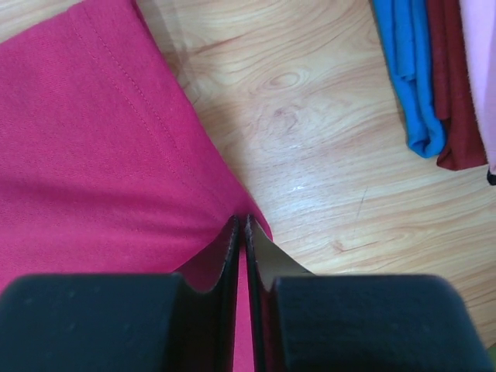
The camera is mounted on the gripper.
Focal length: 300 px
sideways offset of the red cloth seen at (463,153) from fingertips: 9.7 cm right
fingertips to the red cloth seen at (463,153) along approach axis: 1.4 cm
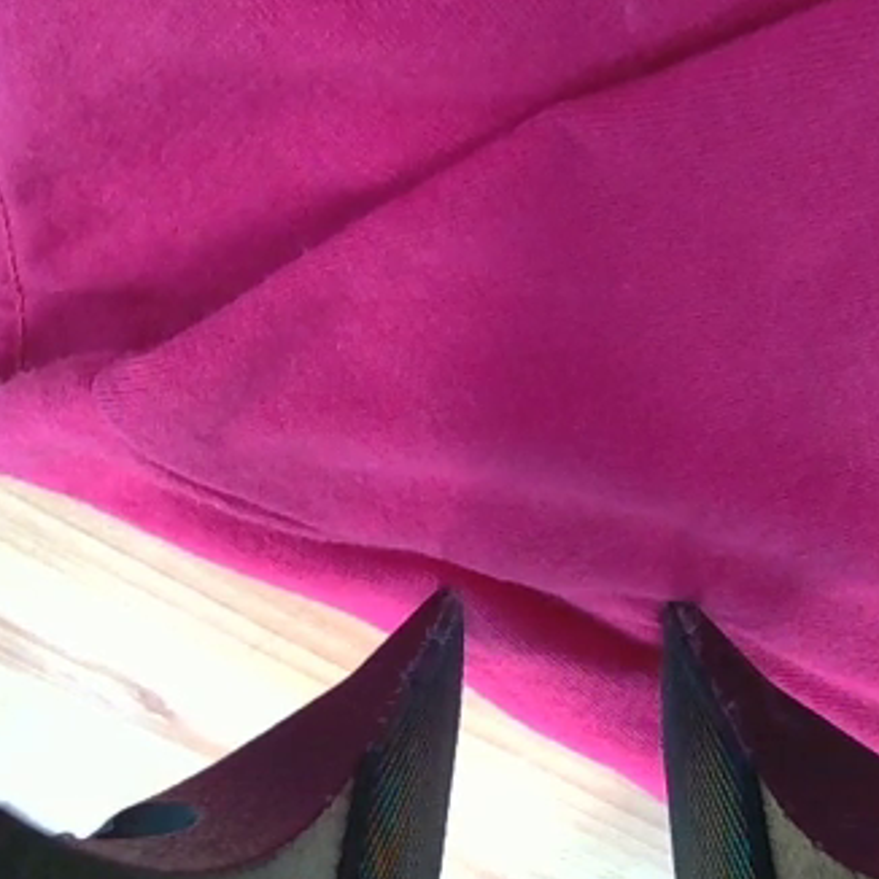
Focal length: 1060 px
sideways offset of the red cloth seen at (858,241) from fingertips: 3.1 cm right
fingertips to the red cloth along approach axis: 0.7 cm
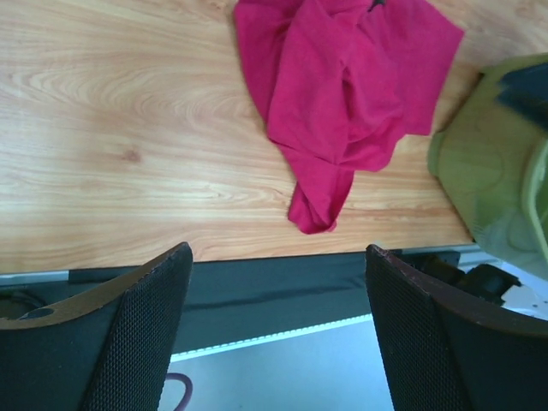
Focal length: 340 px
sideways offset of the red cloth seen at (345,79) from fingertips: 6.4 cm right
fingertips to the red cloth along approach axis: 22.7 cm
